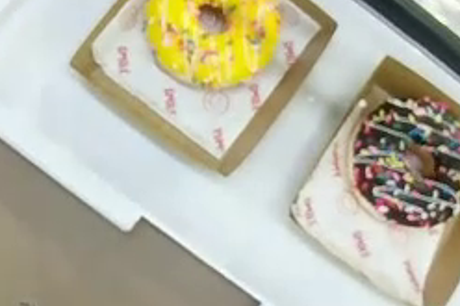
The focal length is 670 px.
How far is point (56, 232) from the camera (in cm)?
44.2
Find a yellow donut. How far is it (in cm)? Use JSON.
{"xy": [214, 19], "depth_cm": 47.0}
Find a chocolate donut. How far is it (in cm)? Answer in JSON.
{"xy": [414, 164], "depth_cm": 45.3}
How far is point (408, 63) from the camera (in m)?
0.489
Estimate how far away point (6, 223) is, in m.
0.438
